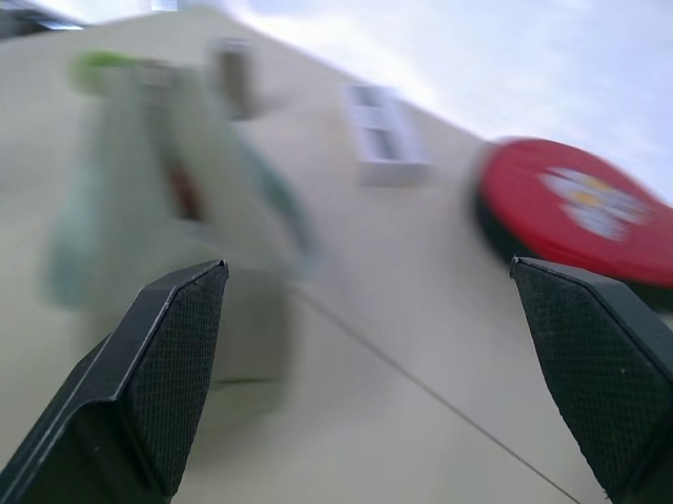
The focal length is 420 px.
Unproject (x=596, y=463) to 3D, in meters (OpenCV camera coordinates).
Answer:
(0.046, 0.037, 0.071)

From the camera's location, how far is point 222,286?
0.334 ft

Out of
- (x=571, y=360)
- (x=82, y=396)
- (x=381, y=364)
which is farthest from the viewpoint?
(x=381, y=364)

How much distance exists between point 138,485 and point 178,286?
0.107 ft

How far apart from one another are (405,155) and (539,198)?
0.484 feet

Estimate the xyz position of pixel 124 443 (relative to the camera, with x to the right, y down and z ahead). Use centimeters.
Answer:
(-3.0, 2.8, 6.0)

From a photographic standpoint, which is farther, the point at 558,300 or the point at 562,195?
the point at 562,195

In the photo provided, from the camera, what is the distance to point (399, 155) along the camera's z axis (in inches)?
18.28

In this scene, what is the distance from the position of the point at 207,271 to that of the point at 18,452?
0.153 ft

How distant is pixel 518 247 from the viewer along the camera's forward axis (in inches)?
14.71

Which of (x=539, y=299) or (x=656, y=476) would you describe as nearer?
(x=656, y=476)

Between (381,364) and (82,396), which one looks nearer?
(82,396)

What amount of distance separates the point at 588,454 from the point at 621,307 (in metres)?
0.03

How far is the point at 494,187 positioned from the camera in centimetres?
40.3

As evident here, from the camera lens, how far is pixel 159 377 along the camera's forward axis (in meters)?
0.07

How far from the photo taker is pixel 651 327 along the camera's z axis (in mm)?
64

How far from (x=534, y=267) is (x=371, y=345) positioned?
23.0cm

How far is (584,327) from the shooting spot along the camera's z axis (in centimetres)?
7.4

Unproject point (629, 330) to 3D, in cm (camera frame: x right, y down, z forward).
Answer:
(4.7, 1.2, 6.4)

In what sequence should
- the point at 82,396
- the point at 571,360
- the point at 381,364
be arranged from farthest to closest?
the point at 381,364, the point at 571,360, the point at 82,396

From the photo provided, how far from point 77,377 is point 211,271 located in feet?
0.13

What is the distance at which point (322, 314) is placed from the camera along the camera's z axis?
0.33 metres

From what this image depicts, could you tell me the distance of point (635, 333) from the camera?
0.06 metres
